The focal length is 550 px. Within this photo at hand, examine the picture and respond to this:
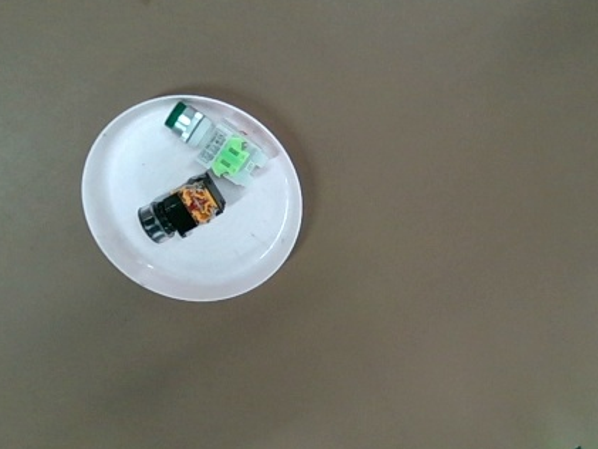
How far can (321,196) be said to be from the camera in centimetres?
49.2

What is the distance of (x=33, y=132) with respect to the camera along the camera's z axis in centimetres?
47.7

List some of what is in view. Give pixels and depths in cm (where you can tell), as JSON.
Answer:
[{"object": "orange switch", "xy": [183, 209], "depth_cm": 46.6}, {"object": "small green-and-clear component", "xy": [222, 145]}, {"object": "pink plate", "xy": [213, 269], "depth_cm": 51.6}]

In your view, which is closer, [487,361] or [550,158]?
[550,158]

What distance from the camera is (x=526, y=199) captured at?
49.0 centimetres

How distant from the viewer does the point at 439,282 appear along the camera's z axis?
1.705 feet

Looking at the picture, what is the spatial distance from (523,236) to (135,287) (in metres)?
0.367

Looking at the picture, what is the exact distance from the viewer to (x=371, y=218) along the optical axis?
1.635ft

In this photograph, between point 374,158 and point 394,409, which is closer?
point 374,158

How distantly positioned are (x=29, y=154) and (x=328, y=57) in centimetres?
26.4

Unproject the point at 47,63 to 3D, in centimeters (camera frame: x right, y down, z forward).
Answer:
(-19.8, -12.7, 45.7)

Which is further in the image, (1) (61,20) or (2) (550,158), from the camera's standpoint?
(2) (550,158)

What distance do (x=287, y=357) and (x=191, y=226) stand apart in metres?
0.173

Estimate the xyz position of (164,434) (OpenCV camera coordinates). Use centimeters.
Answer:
(-14.4, 22.4, 58.6)

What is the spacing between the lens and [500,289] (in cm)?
52.1

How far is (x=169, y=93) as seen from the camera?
0.464m

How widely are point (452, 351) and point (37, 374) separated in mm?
419

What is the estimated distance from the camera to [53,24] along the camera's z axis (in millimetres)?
448
